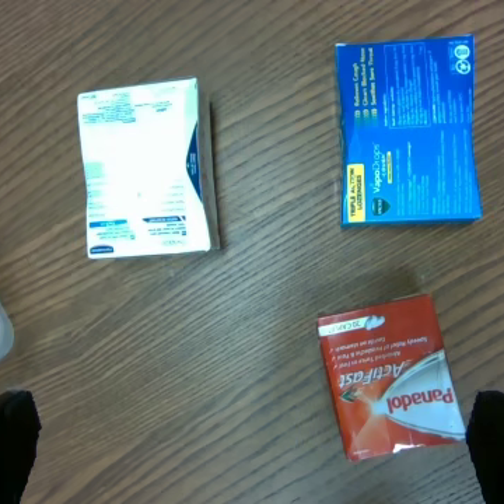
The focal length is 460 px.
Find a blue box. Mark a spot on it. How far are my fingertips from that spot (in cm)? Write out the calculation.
Where the fingertips would meet: at (245, 416), depth ≈ 9.5 cm
Blue box: at (405, 79), depth ≈ 27.4 cm
Forward = object depth − fingertip depth = 27.4 − 9.5 = 17.9 cm
Right of the fingertips ≈ 9.6 cm
Down from the fingertips ≈ -13.8 cm
Distance = √(forward² + right² + down²) = √(17.9² + 9.6² + (-13.8)²) = 24.6 cm
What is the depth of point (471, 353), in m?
0.292
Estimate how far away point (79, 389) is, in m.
0.327
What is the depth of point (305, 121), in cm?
31.3
